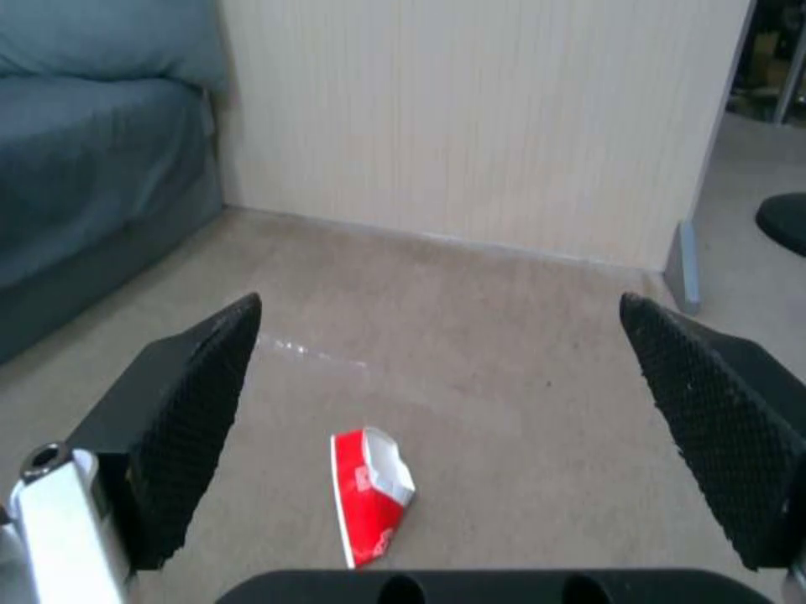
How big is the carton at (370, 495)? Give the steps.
True span ≈ 10.6 cm
Opposite edges: (336, 501), (415, 489)
Span in pixels = √((415 - 336)² + (501 - 489)²) = 80 px
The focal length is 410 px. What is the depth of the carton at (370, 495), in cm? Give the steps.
Distance = focal length · true span / span in pixels = 410 · 10.6 / 80 = 54.3 cm
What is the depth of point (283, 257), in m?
1.033
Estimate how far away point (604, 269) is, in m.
1.004
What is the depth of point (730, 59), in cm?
77.0
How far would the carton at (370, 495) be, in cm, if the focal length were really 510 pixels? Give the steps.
Distance = focal length · true span / span in pixels = 510 · 10.6 / 80 = 67.6 cm
